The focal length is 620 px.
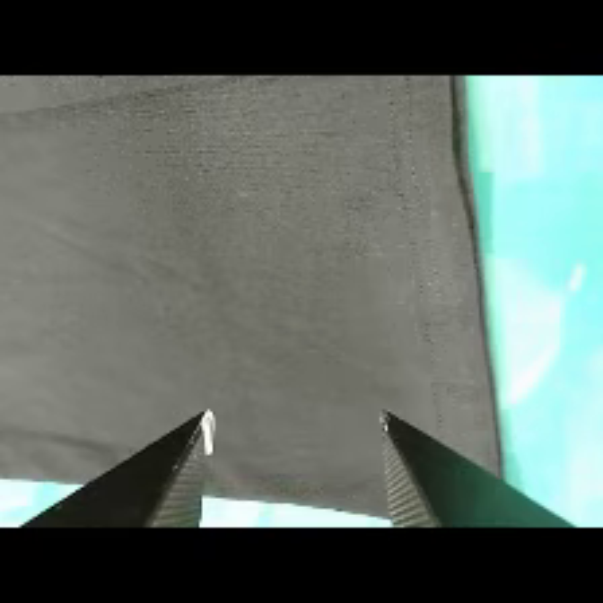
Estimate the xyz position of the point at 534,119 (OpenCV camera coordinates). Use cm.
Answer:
(9.6, -7.6, 21.8)

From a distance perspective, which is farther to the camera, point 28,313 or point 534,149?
point 28,313

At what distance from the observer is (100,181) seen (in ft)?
0.941

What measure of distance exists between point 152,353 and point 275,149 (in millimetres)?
125

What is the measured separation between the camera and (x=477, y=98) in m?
0.219

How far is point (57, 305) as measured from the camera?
1.078 ft

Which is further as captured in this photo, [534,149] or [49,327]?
[49,327]

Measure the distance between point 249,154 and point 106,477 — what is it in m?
0.170

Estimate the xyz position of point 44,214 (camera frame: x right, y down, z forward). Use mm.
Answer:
(-108, -60, 306)

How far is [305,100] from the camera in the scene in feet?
0.782

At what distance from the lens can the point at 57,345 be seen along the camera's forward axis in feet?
1.118

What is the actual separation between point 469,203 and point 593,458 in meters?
0.120

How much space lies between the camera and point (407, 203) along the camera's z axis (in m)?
0.240

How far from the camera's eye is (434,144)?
22.9 centimetres

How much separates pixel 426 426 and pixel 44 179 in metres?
0.214

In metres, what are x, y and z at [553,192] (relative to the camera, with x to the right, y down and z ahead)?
(0.105, -0.052, 0.224)

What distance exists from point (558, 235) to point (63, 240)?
0.736 feet

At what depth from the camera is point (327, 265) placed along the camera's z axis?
264mm

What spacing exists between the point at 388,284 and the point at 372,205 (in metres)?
0.033

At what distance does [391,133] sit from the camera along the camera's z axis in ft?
0.761

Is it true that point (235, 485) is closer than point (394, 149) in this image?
No
